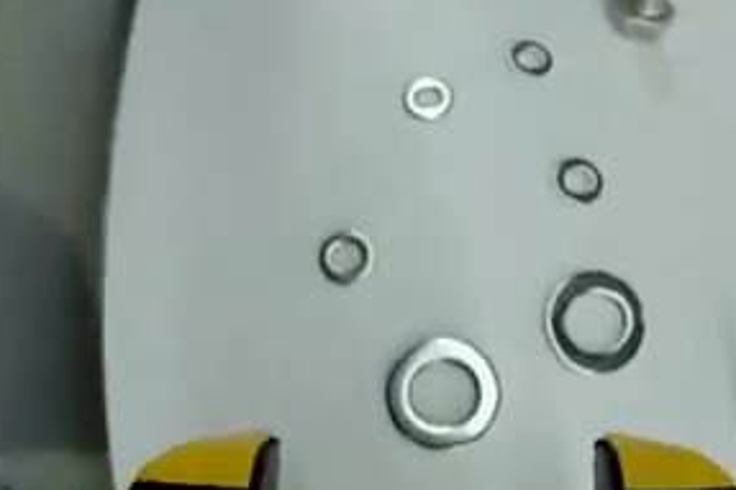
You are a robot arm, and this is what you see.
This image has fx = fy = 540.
How far does the camera sit from the washer at (452, 350)? -> 17.2 centimeters.
How wide should I open the fingers to get around the washer at (452, 350)? -> 3.5 centimeters.
